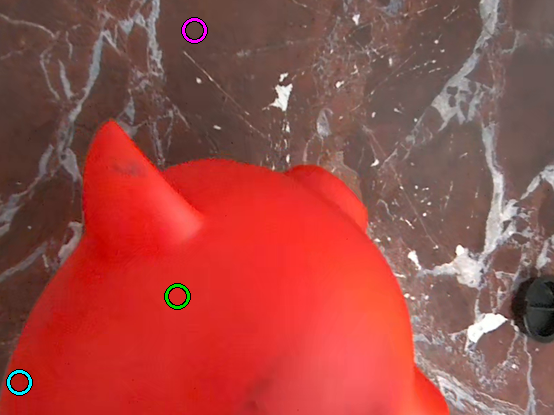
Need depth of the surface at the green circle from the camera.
Approximately 0.095 m
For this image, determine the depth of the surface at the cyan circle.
Approximately 0.098 m
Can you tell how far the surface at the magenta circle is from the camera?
Approximately 0.191 m
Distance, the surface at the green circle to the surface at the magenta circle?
Approximately 0.127 m
